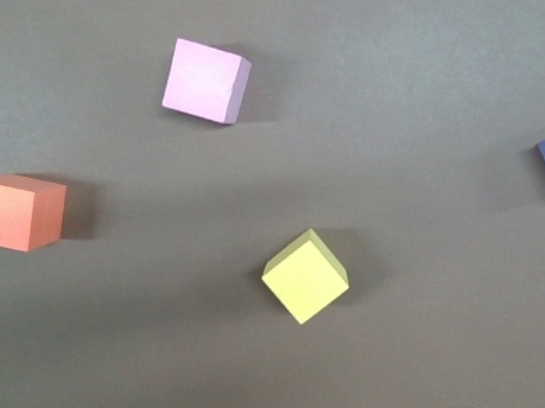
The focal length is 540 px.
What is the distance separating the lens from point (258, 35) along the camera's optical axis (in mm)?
541

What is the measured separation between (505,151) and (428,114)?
0.284ft

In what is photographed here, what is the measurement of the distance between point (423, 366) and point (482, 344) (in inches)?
2.73

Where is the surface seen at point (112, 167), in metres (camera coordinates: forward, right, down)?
(0.579, -0.164, -0.037)

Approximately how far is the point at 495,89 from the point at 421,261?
0.619ft

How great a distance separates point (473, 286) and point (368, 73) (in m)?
0.25

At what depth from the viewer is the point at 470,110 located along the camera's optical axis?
0.52m

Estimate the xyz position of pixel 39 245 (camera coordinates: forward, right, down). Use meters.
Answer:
(0.555, -0.228, 0.042)

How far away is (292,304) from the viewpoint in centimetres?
51.0

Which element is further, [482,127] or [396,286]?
[396,286]

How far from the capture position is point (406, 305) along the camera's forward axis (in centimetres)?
56.2

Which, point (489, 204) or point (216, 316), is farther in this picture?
point (216, 316)

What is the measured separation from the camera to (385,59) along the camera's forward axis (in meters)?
0.53

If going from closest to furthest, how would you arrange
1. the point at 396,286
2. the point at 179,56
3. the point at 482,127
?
the point at 179,56
the point at 482,127
the point at 396,286

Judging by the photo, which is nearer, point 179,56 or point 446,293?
point 179,56

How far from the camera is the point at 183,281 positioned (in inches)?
23.13

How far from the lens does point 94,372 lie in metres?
0.62

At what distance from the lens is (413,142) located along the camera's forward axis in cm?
53.6

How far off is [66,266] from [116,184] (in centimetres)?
10.8

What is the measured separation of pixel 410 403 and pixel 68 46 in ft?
1.70

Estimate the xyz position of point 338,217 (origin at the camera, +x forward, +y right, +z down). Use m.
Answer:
(0.557, 0.069, 0.015)

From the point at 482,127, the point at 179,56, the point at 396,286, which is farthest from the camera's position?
the point at 396,286

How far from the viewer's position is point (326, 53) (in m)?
0.54
